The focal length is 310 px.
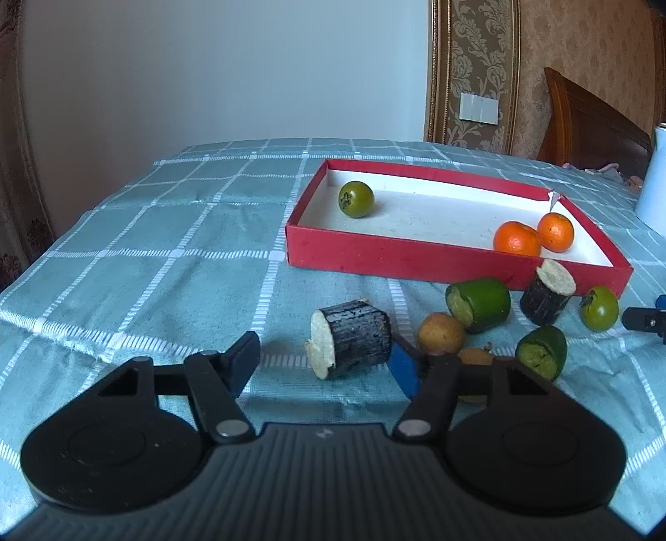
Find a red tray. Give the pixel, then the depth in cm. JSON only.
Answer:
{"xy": [375, 254], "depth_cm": 20.9}

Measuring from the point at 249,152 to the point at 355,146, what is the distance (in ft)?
0.719

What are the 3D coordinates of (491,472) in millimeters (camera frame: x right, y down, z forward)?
(31, 39, 42)

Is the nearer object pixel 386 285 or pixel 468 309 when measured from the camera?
pixel 468 309

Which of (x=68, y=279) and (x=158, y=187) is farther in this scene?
(x=158, y=187)

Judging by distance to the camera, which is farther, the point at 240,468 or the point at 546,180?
the point at 546,180

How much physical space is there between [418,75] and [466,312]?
2.858 ft

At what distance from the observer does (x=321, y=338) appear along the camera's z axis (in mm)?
144

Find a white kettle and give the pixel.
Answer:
(654,179)

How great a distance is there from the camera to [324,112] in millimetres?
820

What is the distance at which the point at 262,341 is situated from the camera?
0.173m

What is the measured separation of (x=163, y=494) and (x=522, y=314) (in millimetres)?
227

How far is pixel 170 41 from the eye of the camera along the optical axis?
0.596 m

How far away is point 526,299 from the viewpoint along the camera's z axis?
0.603ft

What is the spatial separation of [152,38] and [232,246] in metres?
0.771

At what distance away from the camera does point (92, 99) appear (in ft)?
1.974

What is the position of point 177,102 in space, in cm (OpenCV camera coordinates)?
(-40.1, -43.8, 69.8)

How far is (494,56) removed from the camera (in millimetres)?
742

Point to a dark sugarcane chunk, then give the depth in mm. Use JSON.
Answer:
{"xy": [354, 337], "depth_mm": 137}

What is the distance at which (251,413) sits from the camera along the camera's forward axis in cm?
13.1

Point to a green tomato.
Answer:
[600, 308]
